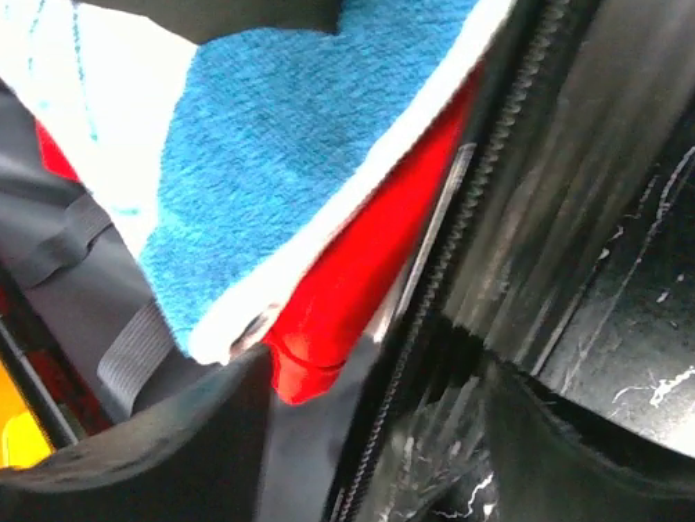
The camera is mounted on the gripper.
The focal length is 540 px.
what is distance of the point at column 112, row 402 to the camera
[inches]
9.9 inches
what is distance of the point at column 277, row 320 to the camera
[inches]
6.4 inches
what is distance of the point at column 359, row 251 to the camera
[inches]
5.7 inches
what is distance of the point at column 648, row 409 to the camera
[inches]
6.9 inches
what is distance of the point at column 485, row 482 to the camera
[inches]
8.9 inches
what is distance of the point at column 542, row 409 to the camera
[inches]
3.7 inches
